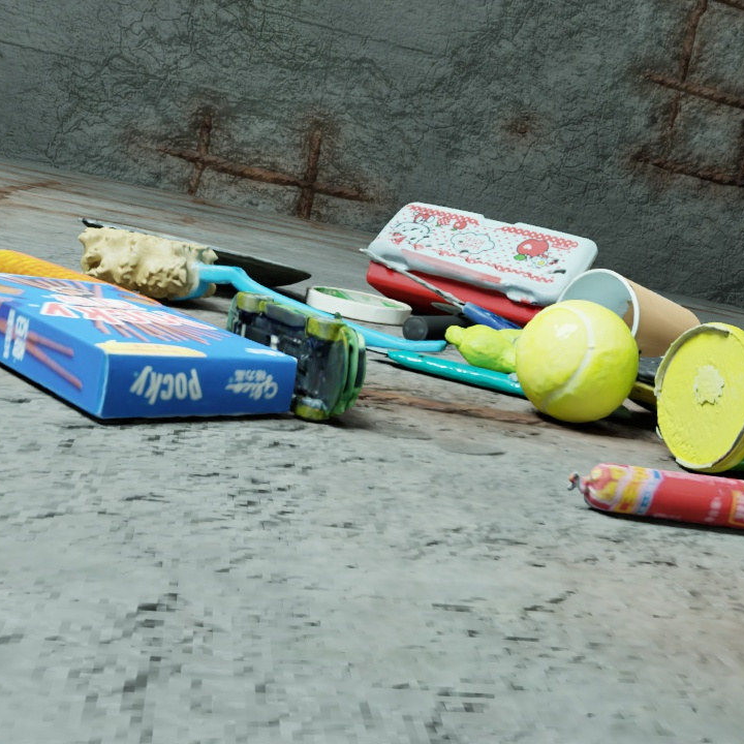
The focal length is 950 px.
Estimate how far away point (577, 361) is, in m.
0.47
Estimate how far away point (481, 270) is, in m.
0.78
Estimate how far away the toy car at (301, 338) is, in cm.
41.7
